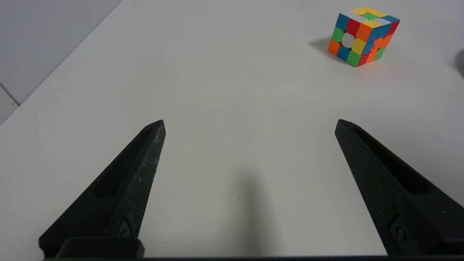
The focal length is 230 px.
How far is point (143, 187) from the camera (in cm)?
9.0
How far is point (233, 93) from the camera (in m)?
0.28
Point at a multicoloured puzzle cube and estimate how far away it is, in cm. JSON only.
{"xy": [366, 26], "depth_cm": 28.4}
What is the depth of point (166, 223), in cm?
17.6
